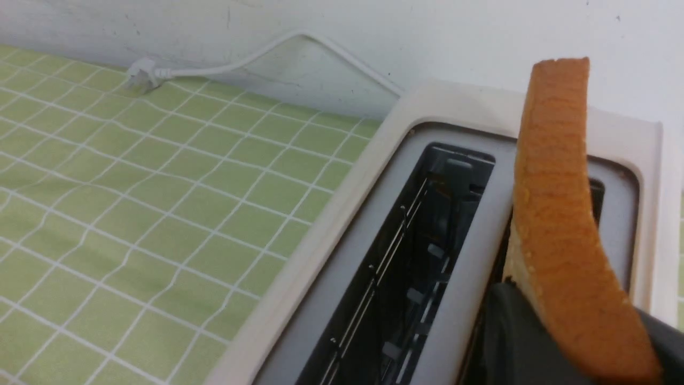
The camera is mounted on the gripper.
The point at (415, 97) or the point at (548, 53): which one is nearer the camera?
1) the point at (415, 97)
2) the point at (548, 53)

1)

Distance of the point at (635, 121) from the lens?
1) 13.0 in
2) 8.7 in
3) 19.7 in
4) 5.7 in

2)

I want to know how far the point at (509, 79) is from the camera.
1) 18.0 in
2) 10.0 in
3) 32.5 in
4) 58.7 in

1)

What's the z-distance of the point at (651, 96) from the camera?
1) 9.6 in
2) 16.3 in

2)

